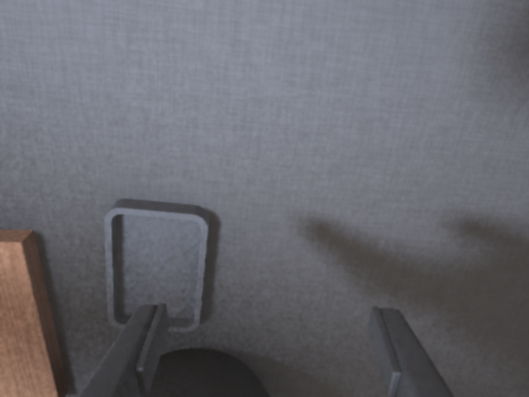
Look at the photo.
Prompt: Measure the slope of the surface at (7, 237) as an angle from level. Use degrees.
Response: 89

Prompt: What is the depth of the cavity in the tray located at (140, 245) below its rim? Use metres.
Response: 0.009

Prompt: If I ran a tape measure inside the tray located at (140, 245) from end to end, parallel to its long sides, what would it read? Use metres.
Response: 0.079

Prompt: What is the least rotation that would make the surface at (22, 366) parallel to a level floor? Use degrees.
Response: 0

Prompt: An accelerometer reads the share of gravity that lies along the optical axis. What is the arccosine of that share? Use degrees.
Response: 25

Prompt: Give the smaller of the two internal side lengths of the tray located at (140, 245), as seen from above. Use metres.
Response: 0.050

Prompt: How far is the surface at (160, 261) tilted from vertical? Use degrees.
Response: 90

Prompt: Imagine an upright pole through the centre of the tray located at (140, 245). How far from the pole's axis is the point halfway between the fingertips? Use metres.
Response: 0.081

